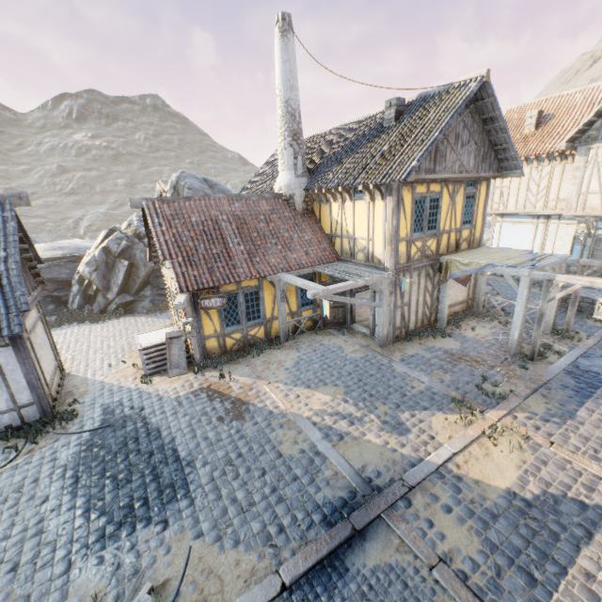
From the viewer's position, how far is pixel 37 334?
9047 mm

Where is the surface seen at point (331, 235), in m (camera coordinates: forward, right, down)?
(12.88, 1.31, -2.80)

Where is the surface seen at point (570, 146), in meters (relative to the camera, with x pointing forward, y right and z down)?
(13.74, 12.30, -7.06)

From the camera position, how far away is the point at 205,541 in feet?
17.2

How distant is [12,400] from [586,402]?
15.2 metres

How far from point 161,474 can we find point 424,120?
495 inches

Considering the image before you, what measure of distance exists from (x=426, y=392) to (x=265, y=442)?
4794mm

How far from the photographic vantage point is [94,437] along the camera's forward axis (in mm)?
7797

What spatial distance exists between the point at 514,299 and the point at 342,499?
14.5 m

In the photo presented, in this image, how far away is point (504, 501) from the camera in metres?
5.61

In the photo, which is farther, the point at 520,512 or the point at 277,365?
the point at 277,365

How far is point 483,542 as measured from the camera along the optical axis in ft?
16.4

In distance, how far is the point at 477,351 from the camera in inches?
424

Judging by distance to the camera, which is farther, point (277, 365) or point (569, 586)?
point (277, 365)

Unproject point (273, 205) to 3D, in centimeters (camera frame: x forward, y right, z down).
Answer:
(1284, -118, -407)

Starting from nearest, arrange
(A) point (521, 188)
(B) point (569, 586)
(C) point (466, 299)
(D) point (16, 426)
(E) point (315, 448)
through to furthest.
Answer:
(B) point (569, 586)
(E) point (315, 448)
(D) point (16, 426)
(C) point (466, 299)
(A) point (521, 188)

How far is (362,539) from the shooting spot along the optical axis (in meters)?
5.16

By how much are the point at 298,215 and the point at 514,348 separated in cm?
955

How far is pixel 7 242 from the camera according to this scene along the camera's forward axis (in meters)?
7.71

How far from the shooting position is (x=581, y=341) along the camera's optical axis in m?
11.0

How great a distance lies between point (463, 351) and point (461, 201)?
5.79 meters

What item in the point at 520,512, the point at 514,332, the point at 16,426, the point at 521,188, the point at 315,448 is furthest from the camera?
the point at 521,188

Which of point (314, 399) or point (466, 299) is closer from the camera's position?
point (314, 399)
